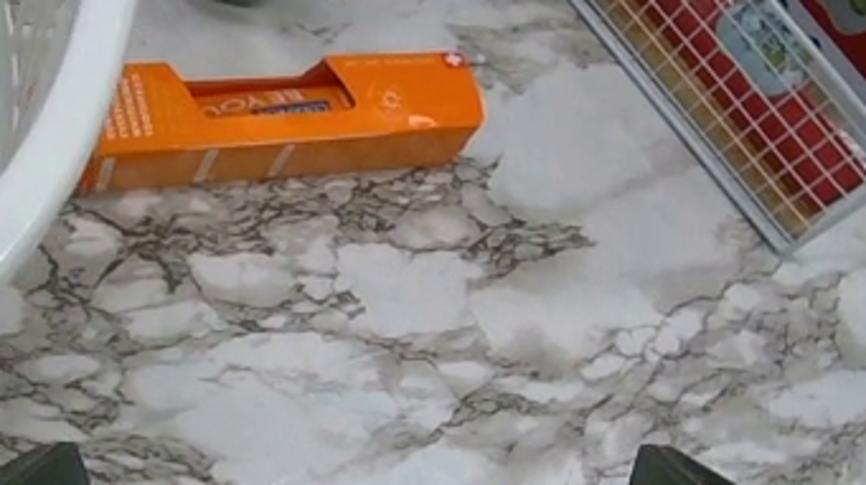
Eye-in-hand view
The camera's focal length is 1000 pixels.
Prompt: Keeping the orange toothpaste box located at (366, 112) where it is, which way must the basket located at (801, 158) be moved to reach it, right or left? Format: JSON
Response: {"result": "left"}

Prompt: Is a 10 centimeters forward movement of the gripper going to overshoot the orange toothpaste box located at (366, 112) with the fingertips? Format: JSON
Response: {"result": false}

